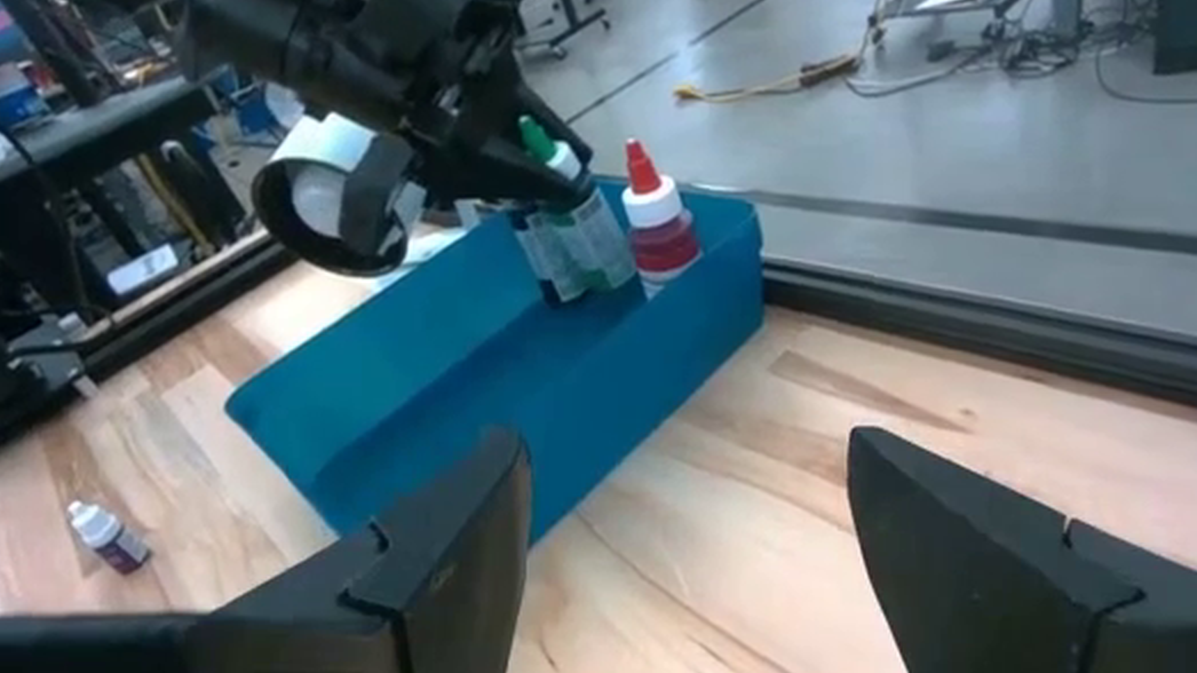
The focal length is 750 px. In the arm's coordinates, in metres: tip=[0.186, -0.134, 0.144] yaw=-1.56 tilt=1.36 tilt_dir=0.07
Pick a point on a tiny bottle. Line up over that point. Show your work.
Tiny bottle: at (101, 529)
Spot straight below the gripper: below the picture
Offset right in the picture ≈ -0.346 m
Offset up in the picture ≈ 0.193 m
Picture right, in the arm's axes = (cos(yaw), sin(yaw)) = (cos(-1.56), sin(-1.56)) = (0.011, -1.000)
Picture up, in the arm's axes = (-sin(yaw), cos(yaw)) = (1.000, 0.011)
Move = offset right · picture right + offset up · picture up = -0.346 · (0.011, -1.000) + 0.193 · (1.000, 0.011) = (0.189, 0.348) m
Target = tip + move = (0.186, -0.134) + (0.189, 0.348) = (0.375, 0.214) m
Distance to move = √(0.189² + 0.348²) = 0.396 m
Already lined up (within 0.02 m)? 0.396 ≥ 0.02, so no
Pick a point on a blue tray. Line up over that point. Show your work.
Blue tray: at (452, 358)
Spot straight below the gripper: below the picture
Offset right in the picture ≈ -0.170 m
Offset up in the picture ≈ 0.307 m
Picture right, in the arm's axes = (cos(yaw), sin(yaw)) = (cos(-1.56), sin(-1.56)) = (0.011, -1.000)
Picture up, in the arm's axes = (-sin(yaw), cos(yaw)) = (1.000, 0.011)
Move = offset right · picture right + offset up · picture up = -0.170 · (0.011, -1.000) + 0.307 · (1.000, 0.011) = (0.305, 0.173) m
Target = tip + move = (0.186, -0.134) + (0.305, 0.173) = (0.491, 0.039) m
Distance to move = √(0.305² + 0.173²) = 0.351 m
Already lined up (within 0.02 m)? 0.351 ≥ 0.02, so no
